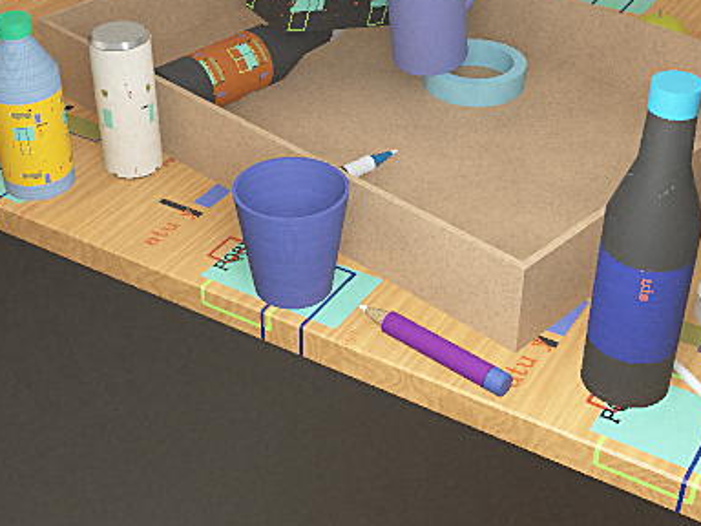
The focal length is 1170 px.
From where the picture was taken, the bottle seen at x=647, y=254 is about 73.2 cm away.
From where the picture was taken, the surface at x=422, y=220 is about 85.9 cm away.
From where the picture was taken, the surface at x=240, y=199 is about 87.1 cm away.
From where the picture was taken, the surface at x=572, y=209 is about 99.7 cm away.
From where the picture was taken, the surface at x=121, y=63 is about 96.6 cm away.
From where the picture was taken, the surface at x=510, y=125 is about 111.3 cm away.
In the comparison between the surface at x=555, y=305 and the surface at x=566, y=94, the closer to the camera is the surface at x=555, y=305.
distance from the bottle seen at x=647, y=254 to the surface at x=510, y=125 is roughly 40.2 cm
